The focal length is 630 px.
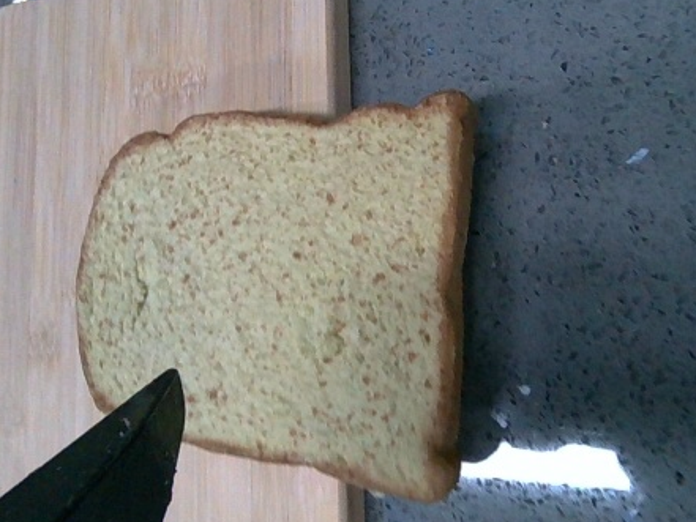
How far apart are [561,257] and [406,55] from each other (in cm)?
8.9

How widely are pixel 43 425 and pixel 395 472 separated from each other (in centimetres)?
16.4

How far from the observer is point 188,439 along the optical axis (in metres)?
0.205

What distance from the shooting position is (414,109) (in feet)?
0.597

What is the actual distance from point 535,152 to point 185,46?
141mm

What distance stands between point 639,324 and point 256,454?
0.392ft

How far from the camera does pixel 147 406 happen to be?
0.296 ft

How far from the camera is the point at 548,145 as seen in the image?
192 mm

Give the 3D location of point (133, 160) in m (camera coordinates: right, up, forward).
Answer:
(-0.077, 0.036, 0.228)

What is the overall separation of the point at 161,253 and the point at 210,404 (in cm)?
5.5

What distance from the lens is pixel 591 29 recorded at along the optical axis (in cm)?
18.9

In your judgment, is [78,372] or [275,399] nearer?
[275,399]

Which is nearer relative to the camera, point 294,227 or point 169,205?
point 294,227

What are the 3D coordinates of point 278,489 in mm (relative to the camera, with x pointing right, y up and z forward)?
(-23, -75, 209)

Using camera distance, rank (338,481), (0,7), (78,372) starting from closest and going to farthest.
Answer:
(338,481) → (78,372) → (0,7)

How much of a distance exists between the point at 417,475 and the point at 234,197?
103 mm

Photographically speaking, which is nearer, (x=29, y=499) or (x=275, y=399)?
(x=29, y=499)

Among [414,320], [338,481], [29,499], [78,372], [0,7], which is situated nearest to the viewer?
[29,499]

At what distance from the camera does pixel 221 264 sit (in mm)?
206

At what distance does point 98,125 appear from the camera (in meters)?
0.264

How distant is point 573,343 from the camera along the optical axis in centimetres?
18.4

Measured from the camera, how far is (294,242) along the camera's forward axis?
19.5 centimetres

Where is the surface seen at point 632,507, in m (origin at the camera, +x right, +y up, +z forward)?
(0.080, -0.069, 0.173)
